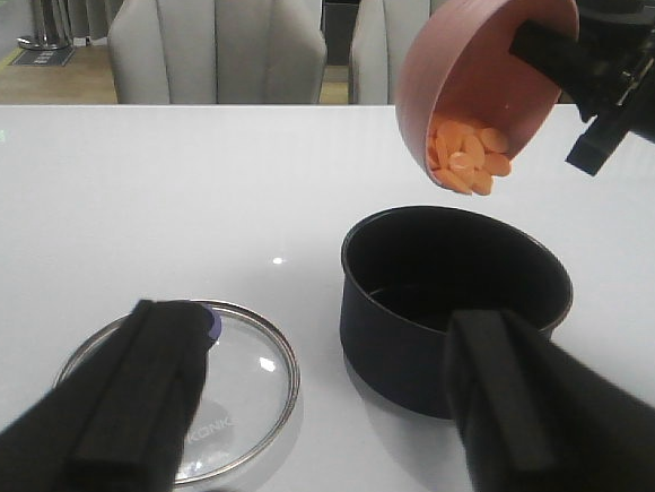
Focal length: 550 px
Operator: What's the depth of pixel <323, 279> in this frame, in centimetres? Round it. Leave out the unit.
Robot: 53
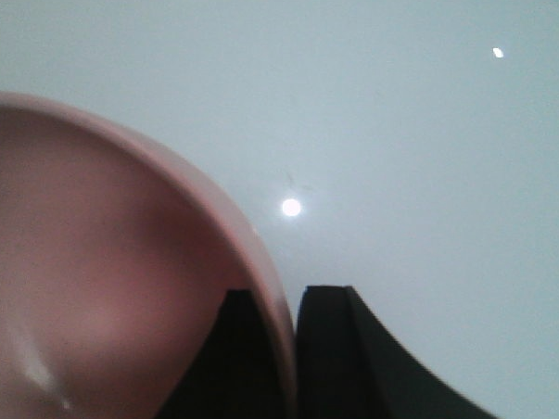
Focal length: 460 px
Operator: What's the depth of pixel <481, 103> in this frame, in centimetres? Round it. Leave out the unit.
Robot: 44
